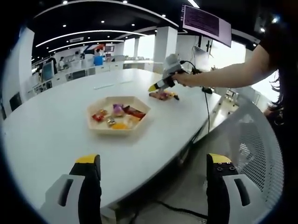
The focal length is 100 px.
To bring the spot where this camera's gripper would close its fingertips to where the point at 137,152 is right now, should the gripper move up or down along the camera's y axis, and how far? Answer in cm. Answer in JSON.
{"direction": "down", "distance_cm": 3.9}

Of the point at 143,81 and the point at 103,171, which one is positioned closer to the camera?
the point at 103,171

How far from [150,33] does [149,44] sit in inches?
31.69

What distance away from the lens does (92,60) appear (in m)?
1.90

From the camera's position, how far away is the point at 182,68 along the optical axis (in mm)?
353

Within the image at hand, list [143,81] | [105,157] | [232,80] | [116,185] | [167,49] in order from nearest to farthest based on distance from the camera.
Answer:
1. [116,185]
2. [105,157]
3. [232,80]
4. [143,81]
5. [167,49]

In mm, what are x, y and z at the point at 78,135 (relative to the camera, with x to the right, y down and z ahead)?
(-215, 65, 216)

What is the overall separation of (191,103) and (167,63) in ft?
0.74

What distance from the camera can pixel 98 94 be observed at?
1.535 feet

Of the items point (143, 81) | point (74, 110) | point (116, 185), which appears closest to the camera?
point (116, 185)

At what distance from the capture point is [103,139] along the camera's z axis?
0.23m

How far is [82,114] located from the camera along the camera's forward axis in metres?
0.30

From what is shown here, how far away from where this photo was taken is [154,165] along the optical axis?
0.608 feet

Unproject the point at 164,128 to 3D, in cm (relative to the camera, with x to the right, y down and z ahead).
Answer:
(3.4, 4.5, 29.0)

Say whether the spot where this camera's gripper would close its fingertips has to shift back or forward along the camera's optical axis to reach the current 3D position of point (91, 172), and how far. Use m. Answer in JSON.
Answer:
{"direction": "back", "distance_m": 0.057}

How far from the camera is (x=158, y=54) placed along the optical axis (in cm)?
406.0

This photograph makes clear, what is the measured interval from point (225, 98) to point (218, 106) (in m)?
1.39

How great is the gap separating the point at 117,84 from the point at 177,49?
5283mm

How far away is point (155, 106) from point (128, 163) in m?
0.26

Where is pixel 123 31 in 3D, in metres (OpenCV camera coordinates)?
(-1.748, -4.742, 4.093)

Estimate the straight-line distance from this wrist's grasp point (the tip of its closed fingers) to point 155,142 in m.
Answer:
0.12

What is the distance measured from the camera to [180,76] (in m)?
0.36

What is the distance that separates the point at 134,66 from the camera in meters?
3.17

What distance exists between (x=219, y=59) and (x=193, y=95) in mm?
4205

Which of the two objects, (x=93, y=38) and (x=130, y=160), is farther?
(x=93, y=38)

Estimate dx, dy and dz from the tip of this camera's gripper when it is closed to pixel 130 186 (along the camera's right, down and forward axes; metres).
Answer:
(-0.037, 0.082, 0.016)

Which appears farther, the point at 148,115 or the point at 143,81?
the point at 143,81
